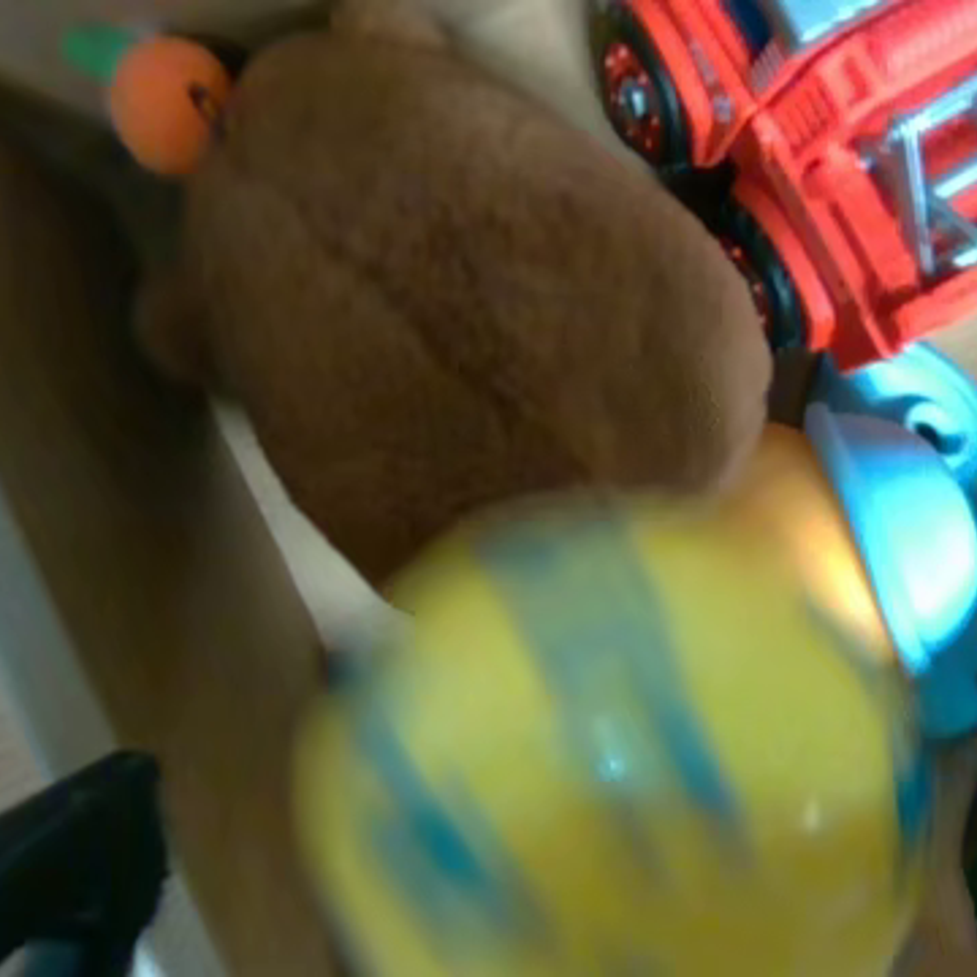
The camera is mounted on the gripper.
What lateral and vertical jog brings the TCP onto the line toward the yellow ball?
0.7 cm to the right and 0.7 cm up in the gripper's frame.
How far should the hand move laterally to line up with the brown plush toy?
1.1 cm to the left.
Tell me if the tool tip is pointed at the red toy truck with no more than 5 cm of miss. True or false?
false
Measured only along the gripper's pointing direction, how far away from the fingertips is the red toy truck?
Roughly 7.1 cm ahead of the tips.
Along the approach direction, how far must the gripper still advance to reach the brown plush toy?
Roughly 3.4 cm ahead of the tips.
